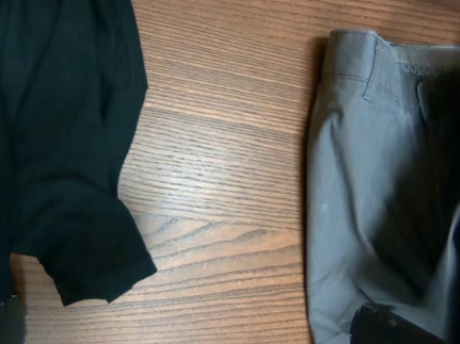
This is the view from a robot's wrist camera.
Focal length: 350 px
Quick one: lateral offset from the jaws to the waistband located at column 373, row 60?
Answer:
6.4 in to the right
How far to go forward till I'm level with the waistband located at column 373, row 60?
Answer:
10.0 in
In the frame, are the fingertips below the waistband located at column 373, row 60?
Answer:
yes
